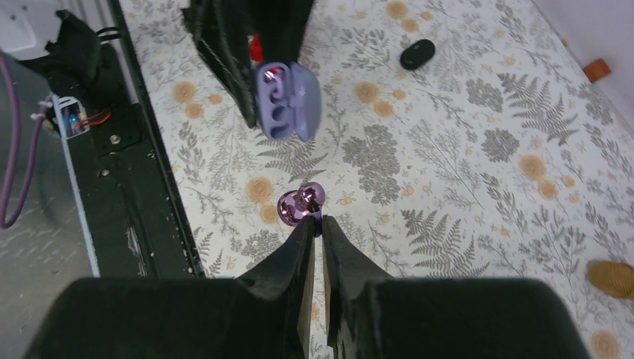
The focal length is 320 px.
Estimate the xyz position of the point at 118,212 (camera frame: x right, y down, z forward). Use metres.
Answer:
(-0.299, 0.043, 0.477)

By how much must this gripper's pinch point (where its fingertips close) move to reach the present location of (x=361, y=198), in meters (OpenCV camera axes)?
(0.063, 0.005, 0.340)

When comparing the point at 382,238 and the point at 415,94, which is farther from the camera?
the point at 415,94

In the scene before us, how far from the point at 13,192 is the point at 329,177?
478 mm

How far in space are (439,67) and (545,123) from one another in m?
0.194

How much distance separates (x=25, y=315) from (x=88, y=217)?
0.485 ft

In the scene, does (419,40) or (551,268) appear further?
(419,40)

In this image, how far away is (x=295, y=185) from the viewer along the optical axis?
0.494m

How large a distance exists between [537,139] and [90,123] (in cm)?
71.8

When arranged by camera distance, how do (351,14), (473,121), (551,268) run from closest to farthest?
(551,268)
(473,121)
(351,14)

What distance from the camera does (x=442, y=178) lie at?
1.638 ft

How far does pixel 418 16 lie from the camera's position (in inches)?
22.94

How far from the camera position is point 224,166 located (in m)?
0.501

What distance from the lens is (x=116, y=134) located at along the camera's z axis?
50.6cm

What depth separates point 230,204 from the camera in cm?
48.5

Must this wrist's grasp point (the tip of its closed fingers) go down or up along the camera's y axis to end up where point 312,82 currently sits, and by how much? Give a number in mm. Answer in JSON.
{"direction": "up", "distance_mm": 93}

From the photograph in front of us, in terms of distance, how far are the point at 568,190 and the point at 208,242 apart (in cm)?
55.3

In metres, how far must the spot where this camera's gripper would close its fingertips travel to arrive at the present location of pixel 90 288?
0.118

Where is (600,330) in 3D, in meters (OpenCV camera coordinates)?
(0.386, 0.203, 0.441)

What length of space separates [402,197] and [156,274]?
37.4 centimetres

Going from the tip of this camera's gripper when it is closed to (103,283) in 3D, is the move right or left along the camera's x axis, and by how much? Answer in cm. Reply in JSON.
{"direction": "left", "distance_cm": 2.1}

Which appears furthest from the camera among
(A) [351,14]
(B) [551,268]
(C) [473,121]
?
(A) [351,14]

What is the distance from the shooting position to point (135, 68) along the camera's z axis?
0.549 meters

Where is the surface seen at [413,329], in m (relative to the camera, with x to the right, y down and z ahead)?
(0.009, 0.014, 0.030)

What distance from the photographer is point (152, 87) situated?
0.539 meters

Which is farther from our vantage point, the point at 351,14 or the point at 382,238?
the point at 351,14

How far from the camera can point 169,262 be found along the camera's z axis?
460 millimetres
